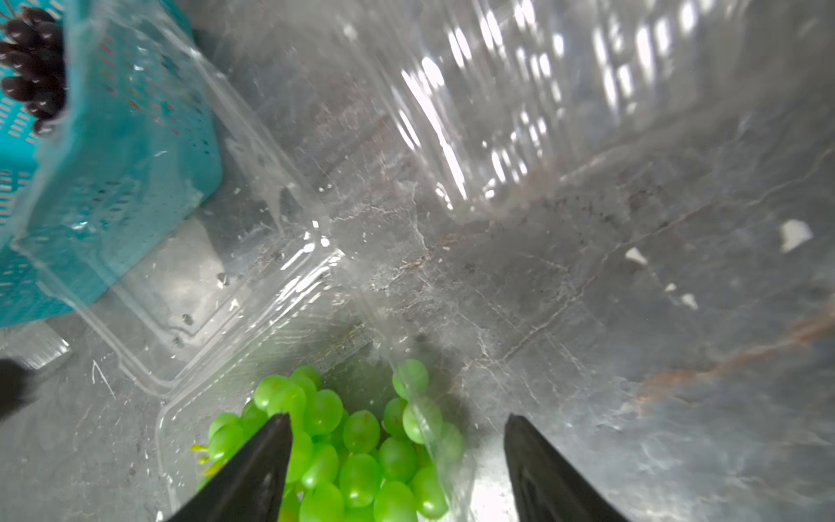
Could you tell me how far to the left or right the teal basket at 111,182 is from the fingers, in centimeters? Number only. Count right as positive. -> -18.6
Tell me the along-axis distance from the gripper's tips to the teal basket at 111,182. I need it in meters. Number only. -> 0.123
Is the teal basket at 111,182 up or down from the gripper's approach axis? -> up
